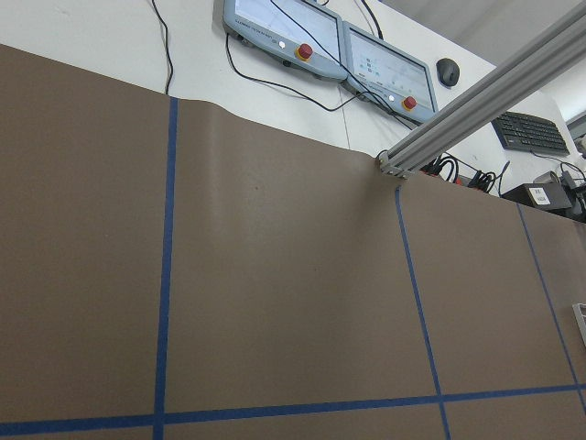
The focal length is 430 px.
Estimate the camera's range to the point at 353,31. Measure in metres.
1.052

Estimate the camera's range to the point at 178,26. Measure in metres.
0.784

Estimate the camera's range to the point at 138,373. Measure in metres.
0.417

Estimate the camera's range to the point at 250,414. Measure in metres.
0.457

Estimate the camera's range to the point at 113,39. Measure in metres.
0.693

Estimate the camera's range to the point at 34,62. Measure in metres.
0.490

